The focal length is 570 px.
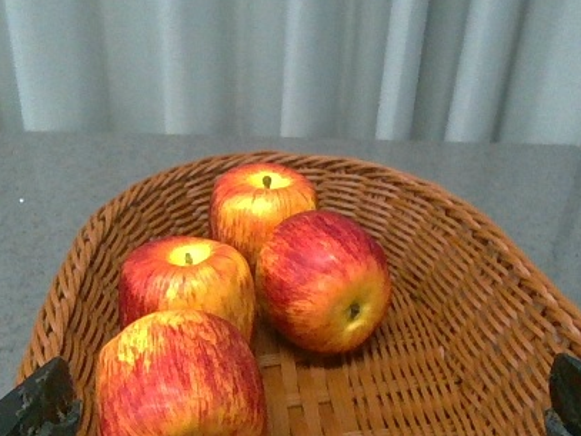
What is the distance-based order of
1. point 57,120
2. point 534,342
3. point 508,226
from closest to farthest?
point 534,342 < point 508,226 < point 57,120

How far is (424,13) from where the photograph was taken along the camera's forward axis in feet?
2.028

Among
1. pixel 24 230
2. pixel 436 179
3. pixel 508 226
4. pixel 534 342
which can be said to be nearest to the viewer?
pixel 534 342

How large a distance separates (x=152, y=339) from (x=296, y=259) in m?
0.097

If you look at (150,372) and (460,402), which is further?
(460,402)

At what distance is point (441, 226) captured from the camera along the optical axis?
1.178 ft

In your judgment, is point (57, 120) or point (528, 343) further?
point (57, 120)

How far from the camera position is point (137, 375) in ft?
0.651

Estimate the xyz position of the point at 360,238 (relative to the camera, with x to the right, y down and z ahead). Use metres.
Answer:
(0.035, 0.010, 0.294)

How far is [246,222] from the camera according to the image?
323 millimetres

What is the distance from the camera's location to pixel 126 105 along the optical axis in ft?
2.219

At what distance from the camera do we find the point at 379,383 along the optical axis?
296 mm

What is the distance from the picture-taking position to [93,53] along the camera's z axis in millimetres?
642

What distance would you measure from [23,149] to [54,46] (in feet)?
0.390

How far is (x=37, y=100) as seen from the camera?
631 millimetres

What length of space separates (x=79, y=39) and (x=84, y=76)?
0.041 m

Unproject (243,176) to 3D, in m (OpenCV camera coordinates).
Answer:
(-0.029, -0.025, 0.348)

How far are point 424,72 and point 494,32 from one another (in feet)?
0.270

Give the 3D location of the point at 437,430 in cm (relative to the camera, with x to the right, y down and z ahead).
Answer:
(6.9, 10.0, 26.8)

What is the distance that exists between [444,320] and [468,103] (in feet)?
1.292

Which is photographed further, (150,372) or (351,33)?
(351,33)

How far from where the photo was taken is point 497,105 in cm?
67.6

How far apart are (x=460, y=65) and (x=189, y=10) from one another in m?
0.301
